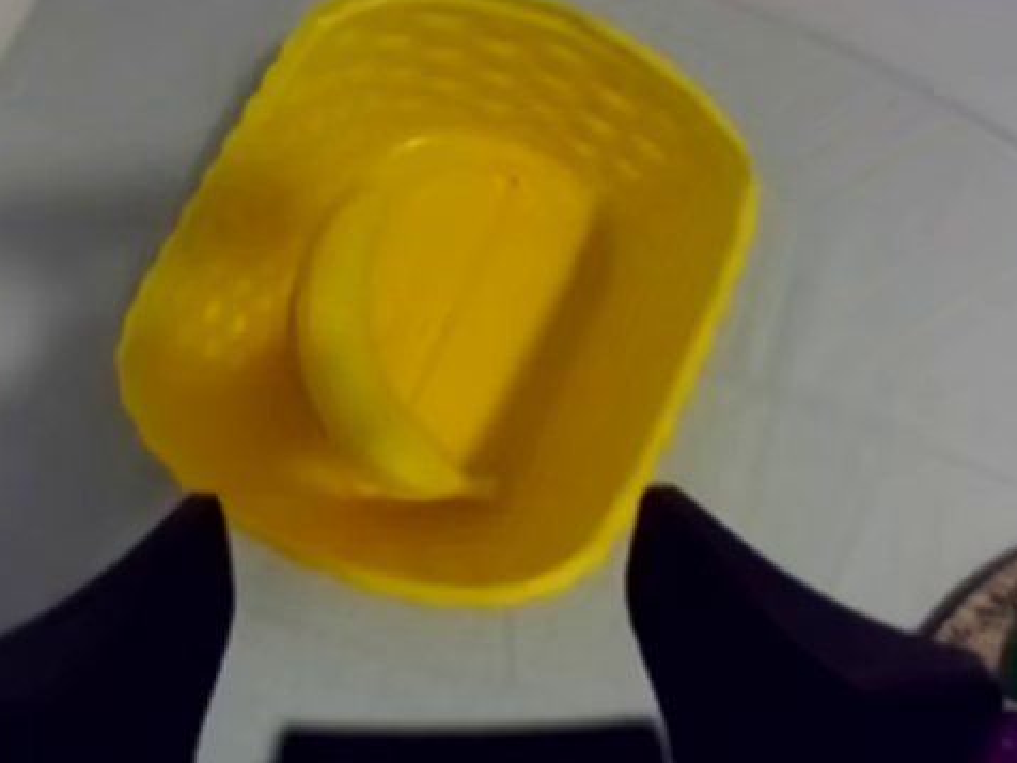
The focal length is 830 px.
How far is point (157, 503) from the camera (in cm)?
37.9
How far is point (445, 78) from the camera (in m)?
0.360
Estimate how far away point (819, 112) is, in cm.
41.2
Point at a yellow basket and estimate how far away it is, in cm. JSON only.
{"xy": [428, 306], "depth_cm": 38.9}
